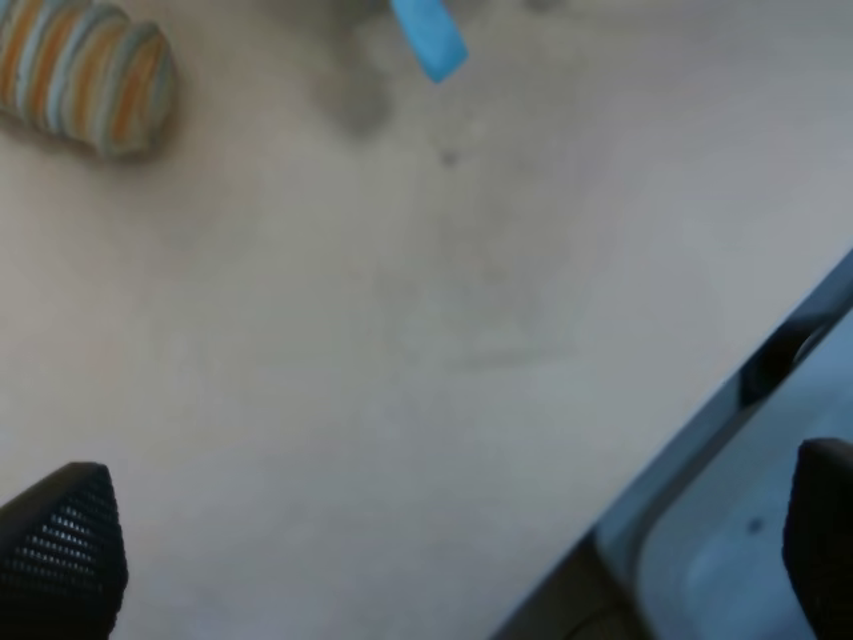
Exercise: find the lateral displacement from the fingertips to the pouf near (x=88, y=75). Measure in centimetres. left: 14.6 centimetres
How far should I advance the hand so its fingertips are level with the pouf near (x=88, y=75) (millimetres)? about 266 millimetres
